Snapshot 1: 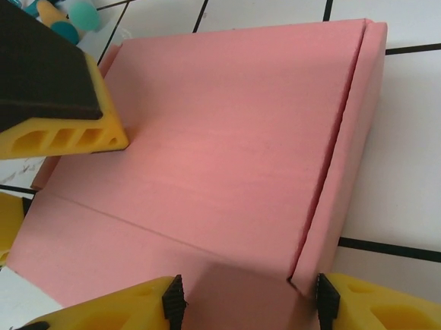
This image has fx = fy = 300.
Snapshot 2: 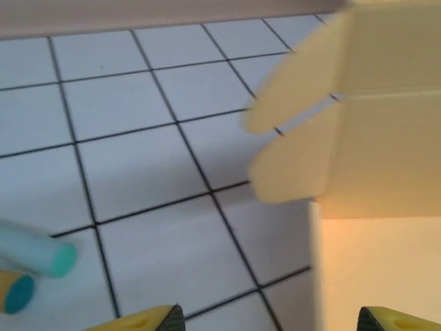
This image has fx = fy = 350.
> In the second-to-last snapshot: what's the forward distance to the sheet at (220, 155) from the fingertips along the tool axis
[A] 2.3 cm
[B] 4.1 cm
B
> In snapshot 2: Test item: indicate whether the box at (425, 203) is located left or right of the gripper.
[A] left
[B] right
B
